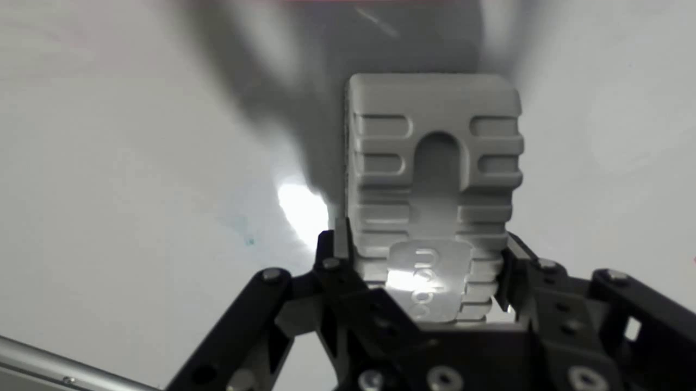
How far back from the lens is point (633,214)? ~0.206 meters
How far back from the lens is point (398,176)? ~0.127 meters
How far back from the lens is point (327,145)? ~0.162 meters
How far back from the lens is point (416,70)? ~0.150 meters
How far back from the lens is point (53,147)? ~0.146 meters
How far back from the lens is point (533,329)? ~0.090 meters
